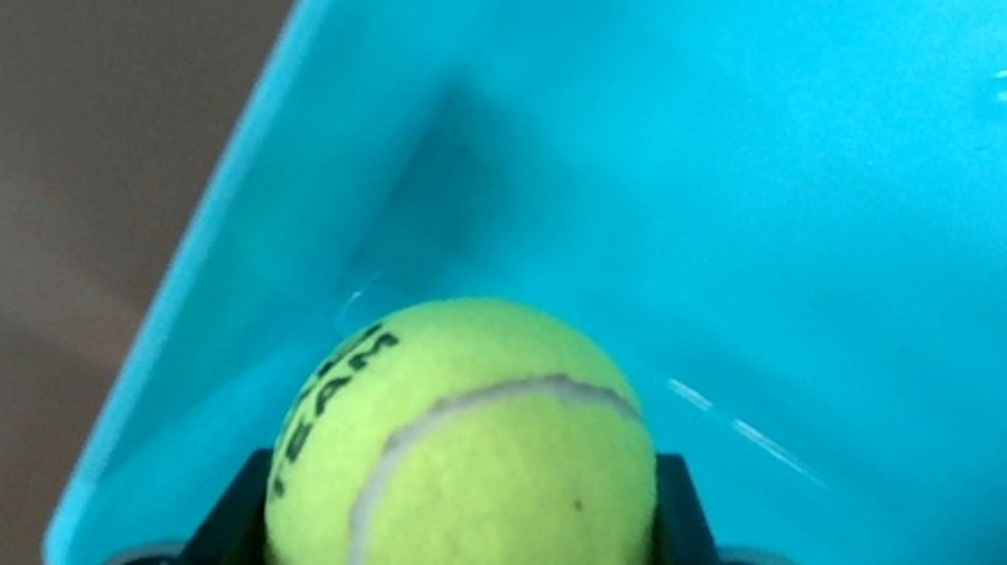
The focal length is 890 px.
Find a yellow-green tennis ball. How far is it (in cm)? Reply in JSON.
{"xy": [463, 500], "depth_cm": 12.0}
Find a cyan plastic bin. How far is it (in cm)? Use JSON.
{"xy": [771, 21], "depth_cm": 21.6}
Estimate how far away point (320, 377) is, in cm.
14.3
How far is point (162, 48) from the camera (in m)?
0.241
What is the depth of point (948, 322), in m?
0.233
